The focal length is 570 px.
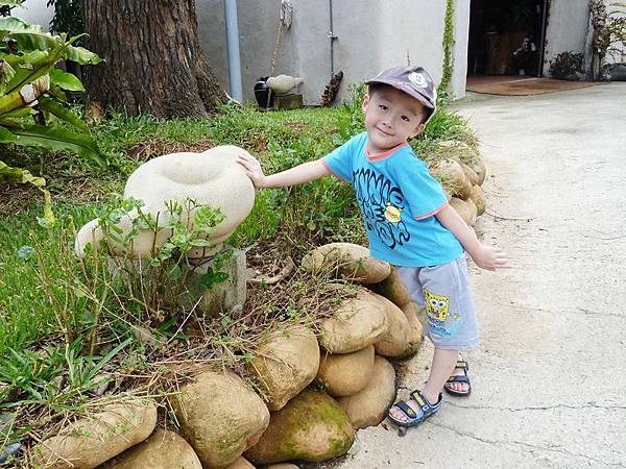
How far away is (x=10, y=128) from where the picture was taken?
10.3 feet

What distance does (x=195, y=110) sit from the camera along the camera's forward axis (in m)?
4.53

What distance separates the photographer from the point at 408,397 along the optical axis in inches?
92.0

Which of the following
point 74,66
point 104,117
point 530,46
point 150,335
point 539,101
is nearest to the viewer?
point 150,335

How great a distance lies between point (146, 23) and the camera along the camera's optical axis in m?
4.25

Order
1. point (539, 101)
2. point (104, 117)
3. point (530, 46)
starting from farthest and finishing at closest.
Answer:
1. point (530, 46)
2. point (539, 101)
3. point (104, 117)

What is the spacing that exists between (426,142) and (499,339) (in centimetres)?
179

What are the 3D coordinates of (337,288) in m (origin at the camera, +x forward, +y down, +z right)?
(2.26, 0.21, 0.10)

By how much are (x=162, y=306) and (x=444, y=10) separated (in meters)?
8.24

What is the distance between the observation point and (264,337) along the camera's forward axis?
1932mm

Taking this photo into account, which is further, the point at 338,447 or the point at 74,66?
the point at 74,66

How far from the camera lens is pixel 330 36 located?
24.9 ft

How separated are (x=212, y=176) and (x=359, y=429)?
1.10 metres

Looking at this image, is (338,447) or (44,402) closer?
(44,402)

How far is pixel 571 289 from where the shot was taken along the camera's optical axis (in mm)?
3035

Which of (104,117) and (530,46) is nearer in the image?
(104,117)

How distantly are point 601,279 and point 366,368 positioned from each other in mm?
1637

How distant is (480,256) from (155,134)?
107 inches

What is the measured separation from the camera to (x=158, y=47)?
4.30 m

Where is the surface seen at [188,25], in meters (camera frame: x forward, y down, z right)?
(4.48, -1.63, -0.97)

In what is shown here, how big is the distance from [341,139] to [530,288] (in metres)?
1.31

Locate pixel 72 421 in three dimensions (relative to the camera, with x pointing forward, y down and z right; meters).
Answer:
(1.48, 0.48, -0.62)

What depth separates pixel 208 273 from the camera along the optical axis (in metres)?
1.86
